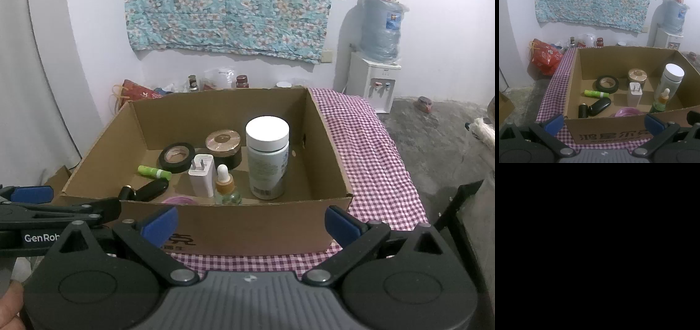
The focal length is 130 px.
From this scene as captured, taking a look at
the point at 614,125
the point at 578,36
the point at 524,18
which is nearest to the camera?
the point at 614,125

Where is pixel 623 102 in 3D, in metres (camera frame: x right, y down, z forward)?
(0.065, 0.058, 0.339)

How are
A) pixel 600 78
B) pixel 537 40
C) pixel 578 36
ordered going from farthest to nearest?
pixel 578 36 → pixel 537 40 → pixel 600 78

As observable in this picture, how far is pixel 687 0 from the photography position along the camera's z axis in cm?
105.5

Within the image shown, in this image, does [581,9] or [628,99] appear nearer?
[628,99]

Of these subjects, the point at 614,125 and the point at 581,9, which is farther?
the point at 581,9

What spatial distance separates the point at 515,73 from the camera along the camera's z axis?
949 mm

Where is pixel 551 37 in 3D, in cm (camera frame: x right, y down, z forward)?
(-57.7, -52.4, 136.4)

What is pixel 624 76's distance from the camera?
1.369 feet

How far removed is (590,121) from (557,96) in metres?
0.186

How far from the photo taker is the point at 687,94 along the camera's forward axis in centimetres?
30.1

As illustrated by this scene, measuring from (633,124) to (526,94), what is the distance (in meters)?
1.063

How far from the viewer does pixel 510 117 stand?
81.0 centimetres

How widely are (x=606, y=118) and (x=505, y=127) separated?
0.147 meters

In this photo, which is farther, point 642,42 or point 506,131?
point 642,42

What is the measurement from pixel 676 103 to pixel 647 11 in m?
1.284

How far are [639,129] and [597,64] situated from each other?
24.4 centimetres

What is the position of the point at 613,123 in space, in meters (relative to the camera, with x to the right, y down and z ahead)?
(0.023, 0.069, 0.200)

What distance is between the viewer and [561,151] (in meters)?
0.059

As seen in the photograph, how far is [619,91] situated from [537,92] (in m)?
0.887

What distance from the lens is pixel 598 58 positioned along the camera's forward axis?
15.28 inches

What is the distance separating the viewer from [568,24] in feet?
4.259

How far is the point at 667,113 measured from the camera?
200 mm
